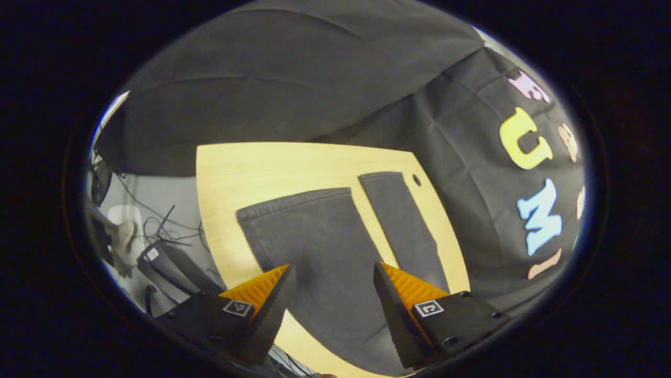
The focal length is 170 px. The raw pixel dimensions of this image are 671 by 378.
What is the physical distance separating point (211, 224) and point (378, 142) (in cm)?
122.1

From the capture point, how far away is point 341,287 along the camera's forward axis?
239mm

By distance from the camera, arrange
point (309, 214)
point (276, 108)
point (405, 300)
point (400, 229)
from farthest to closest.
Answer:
point (276, 108), point (400, 229), point (309, 214), point (405, 300)

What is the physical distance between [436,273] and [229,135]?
113.9 centimetres

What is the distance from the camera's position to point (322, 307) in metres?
0.203

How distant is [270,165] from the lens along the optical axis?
301 millimetres

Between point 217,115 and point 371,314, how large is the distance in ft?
3.149

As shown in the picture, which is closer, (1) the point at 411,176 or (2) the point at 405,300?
(2) the point at 405,300

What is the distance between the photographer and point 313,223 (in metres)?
0.284

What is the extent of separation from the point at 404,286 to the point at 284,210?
22.3 centimetres

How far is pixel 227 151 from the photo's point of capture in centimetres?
26.0

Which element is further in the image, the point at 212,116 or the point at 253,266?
the point at 212,116

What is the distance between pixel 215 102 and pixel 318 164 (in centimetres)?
61.0

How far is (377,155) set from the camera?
1.822 ft

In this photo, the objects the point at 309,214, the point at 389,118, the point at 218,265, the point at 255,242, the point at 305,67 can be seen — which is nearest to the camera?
the point at 218,265

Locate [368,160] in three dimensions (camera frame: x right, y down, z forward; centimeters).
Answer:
(10.7, -11.0, 50.2)

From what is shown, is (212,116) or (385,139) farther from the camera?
(385,139)

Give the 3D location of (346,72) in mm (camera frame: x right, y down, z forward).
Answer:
(62, -678, 636)

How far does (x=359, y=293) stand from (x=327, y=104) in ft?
3.220

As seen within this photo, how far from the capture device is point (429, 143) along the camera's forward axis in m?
0.875

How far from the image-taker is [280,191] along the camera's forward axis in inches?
11.21

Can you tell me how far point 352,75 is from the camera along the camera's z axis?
663 millimetres

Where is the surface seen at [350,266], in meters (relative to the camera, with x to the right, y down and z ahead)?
(0.030, 0.152, 0.272)
